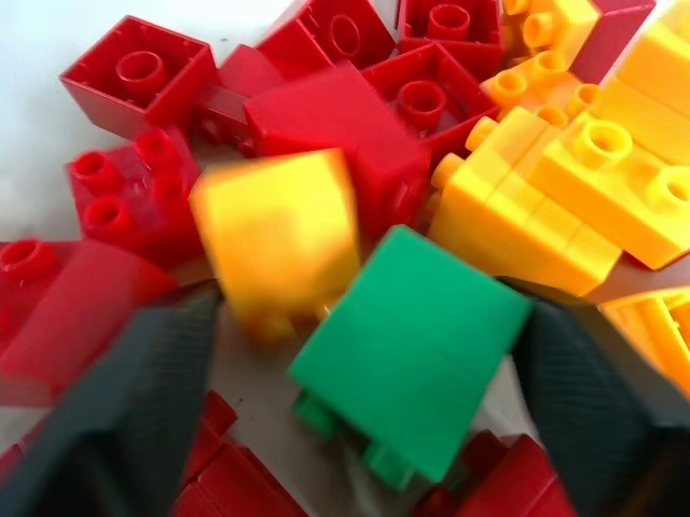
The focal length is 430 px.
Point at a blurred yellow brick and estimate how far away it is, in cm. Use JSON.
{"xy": [279, 241], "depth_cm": 8.9}
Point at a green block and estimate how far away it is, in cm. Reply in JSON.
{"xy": [414, 361], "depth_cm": 8.0}
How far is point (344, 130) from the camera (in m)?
0.101
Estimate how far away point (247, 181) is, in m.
0.089
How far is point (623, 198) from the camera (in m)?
0.086
